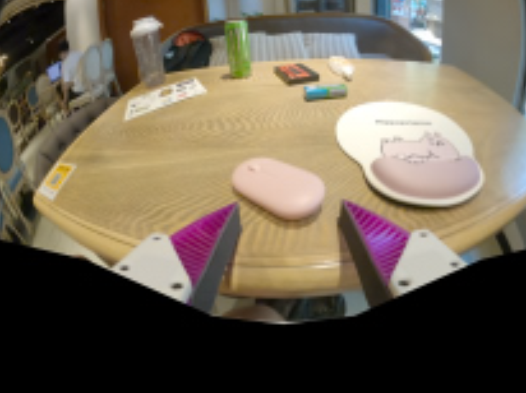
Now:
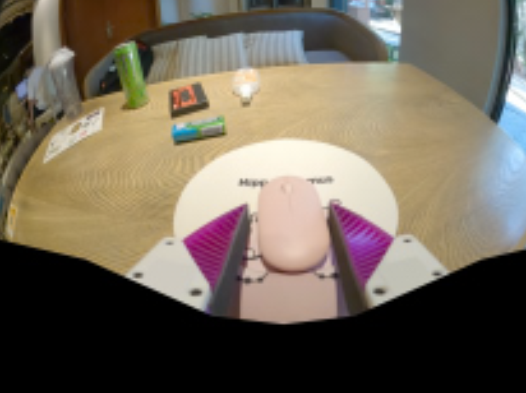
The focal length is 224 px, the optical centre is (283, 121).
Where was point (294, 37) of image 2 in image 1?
[350, 39]
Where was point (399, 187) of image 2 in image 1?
[467, 131]
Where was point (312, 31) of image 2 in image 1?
[364, 35]
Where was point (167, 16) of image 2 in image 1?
[215, 13]
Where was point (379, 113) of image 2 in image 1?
[443, 94]
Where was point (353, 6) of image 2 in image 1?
[396, 15]
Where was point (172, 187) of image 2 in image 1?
[323, 125]
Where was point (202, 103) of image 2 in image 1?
[315, 76]
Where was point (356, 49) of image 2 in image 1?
[404, 54]
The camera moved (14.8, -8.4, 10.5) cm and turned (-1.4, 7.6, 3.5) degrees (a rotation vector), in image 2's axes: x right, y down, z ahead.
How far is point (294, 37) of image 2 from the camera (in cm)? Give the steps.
Same point in image 1: (350, 39)
Lens distortion: too large to triangulate
Depth: about 125.5 cm
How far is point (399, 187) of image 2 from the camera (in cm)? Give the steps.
Same point in image 1: (467, 131)
Lens distortion: too large to triangulate
Depth: about 22.3 cm
